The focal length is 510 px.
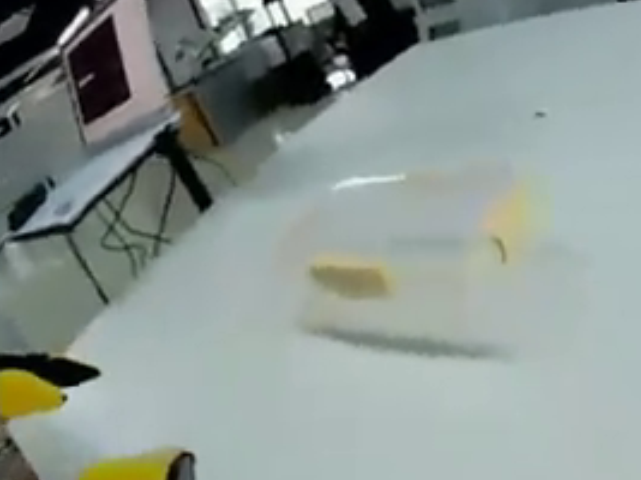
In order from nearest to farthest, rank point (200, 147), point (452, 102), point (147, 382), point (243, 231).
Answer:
point (147, 382) < point (243, 231) < point (452, 102) < point (200, 147)

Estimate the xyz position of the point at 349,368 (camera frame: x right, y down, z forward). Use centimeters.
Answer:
(1.8, 8.8, 34.0)

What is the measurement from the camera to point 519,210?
273 mm

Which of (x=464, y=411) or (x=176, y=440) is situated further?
(x=176, y=440)

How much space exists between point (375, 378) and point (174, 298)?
1.118ft

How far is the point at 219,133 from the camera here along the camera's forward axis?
4.953 meters

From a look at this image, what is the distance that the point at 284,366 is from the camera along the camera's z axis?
376 millimetres

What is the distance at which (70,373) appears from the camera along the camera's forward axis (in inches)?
14.66

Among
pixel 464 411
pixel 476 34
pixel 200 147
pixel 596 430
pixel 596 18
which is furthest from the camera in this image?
pixel 200 147

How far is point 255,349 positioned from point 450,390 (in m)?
0.186

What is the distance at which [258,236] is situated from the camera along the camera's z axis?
620mm

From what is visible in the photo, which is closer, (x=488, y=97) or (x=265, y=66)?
(x=488, y=97)

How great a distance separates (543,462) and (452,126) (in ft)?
1.663

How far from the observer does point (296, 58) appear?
4925 millimetres

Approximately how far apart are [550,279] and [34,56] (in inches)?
233.47

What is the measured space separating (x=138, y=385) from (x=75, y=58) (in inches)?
28.07

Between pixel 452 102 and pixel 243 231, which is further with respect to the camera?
pixel 452 102

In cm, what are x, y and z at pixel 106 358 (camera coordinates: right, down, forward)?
(-25.2, 13.2, 54.0)

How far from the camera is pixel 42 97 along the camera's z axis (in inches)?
190.68

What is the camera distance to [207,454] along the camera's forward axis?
33.3cm

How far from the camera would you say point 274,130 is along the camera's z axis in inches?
177.40

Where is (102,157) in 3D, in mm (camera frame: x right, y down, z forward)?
(-396, -142, 842)

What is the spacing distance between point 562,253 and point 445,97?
1.621 ft
